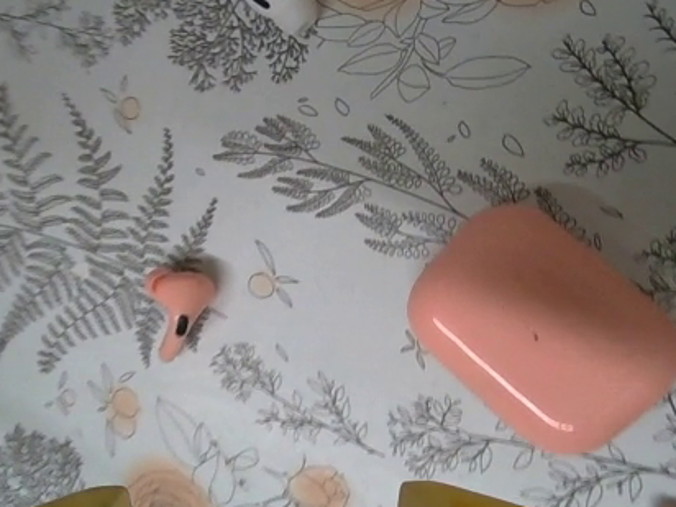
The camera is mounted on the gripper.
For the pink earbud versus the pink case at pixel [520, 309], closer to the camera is the pink case.
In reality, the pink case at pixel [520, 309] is 5.8 centimetres wide.
